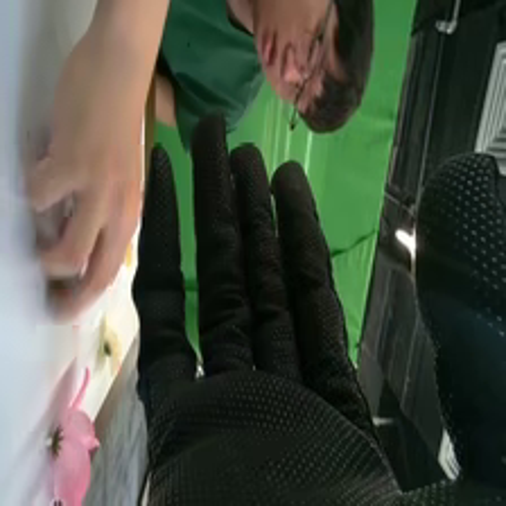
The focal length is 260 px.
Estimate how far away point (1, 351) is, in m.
0.187
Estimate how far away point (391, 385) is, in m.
2.392
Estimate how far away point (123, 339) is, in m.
0.391
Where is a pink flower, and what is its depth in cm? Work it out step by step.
Position in the image: (73, 441)
Endpoints: (55, 432), (97, 442)
Apparent size = √((97 - 55)² + (442 - 432)²) = 43 px
True size ≈ 4.0 cm
Distance = focal length × true size / apparent size = 260 × 4.0 / 43 = 24.2 cm
